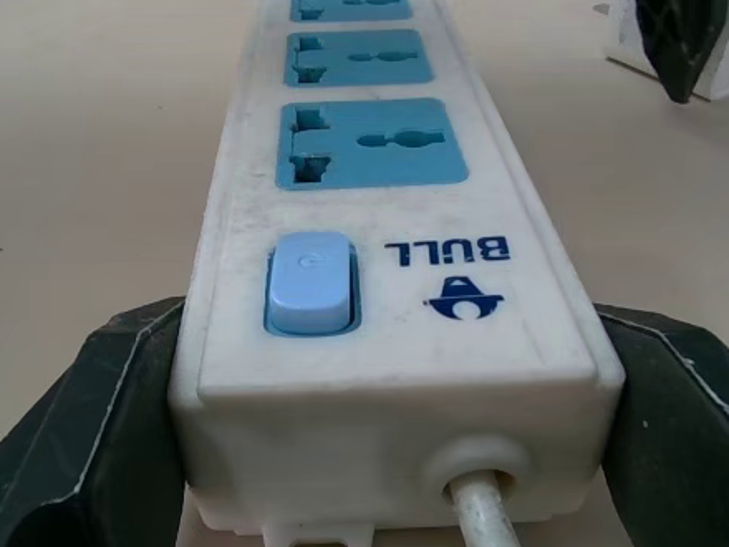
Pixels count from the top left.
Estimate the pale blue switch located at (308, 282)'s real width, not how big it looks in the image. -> Looks like 1.1 centimeters.
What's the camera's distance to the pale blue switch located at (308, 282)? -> 8.3 centimeters from the camera.
